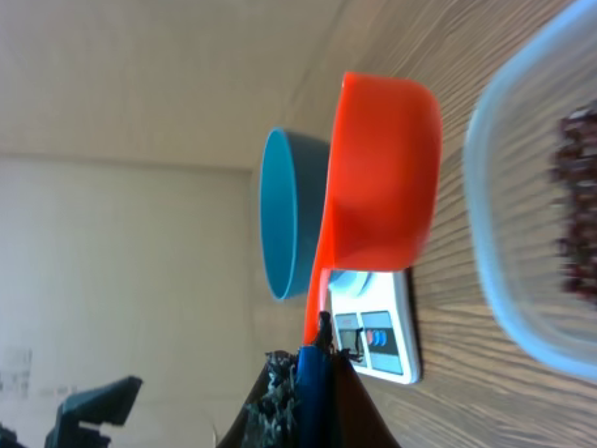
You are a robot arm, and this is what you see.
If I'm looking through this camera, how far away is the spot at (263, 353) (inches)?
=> Roughly 40.7 inches from the viewpoint.
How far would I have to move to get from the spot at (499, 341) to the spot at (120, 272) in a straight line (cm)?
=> It's about 105.1 centimeters.
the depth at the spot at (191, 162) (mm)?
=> Roughly 1130 millimeters.
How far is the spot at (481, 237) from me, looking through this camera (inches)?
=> 6.8 inches, roughly.
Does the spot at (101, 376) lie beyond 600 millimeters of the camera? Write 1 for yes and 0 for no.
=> 1
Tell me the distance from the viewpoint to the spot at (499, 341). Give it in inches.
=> The depth is 10.4 inches.
